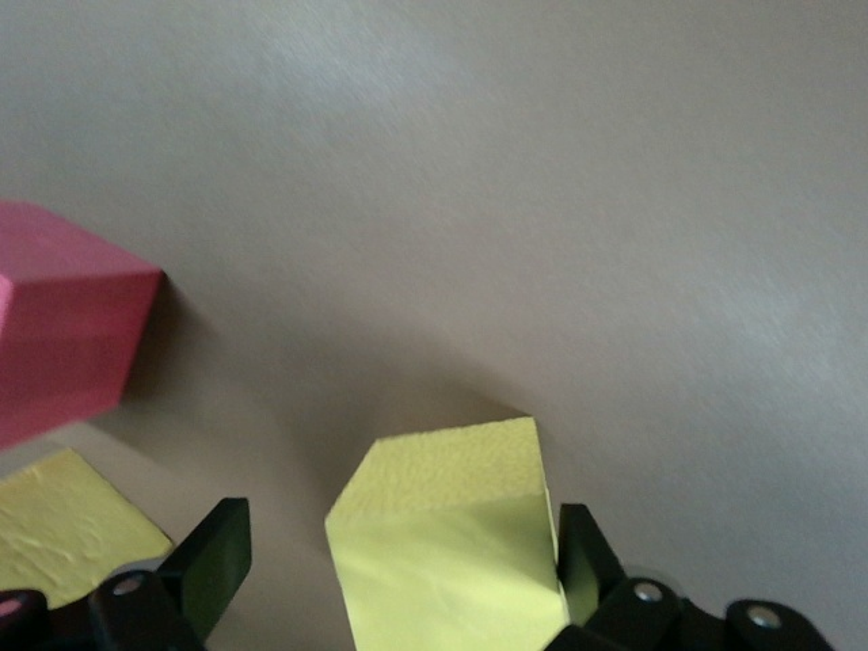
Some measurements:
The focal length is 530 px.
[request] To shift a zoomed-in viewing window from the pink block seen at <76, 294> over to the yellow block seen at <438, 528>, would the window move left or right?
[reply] right
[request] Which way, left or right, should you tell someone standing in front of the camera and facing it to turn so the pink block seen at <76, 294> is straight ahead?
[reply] right
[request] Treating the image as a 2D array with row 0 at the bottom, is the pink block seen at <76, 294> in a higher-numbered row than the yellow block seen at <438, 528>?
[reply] yes
